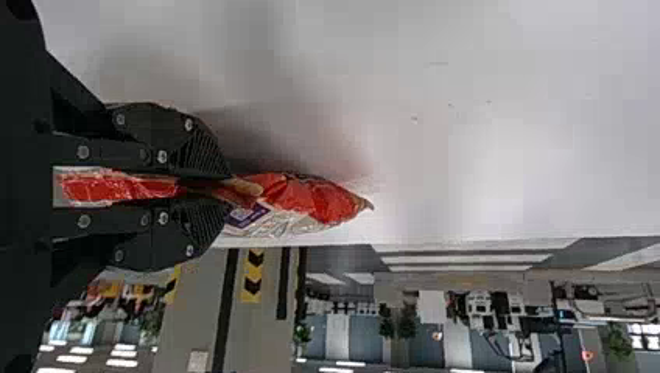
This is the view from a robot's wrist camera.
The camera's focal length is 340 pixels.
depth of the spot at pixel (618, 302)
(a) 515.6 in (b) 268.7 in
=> (b)
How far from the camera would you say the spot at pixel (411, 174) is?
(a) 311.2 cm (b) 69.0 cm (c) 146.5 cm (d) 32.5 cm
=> (d)
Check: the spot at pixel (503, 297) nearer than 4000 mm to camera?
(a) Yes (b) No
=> (b)
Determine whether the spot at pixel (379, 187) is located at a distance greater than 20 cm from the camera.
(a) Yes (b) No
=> (a)
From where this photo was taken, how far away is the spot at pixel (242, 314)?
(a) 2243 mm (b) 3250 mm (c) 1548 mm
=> (a)
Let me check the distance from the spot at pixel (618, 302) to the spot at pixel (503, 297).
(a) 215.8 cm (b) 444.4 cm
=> (a)
